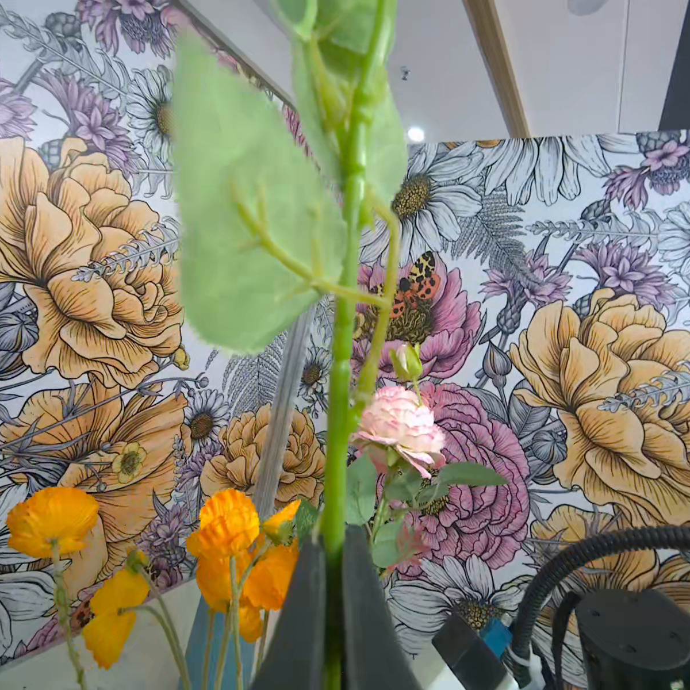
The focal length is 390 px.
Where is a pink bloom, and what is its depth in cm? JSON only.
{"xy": [395, 425], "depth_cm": 28.2}
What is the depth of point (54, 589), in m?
0.60
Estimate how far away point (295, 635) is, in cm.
6.3
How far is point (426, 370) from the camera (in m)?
0.77
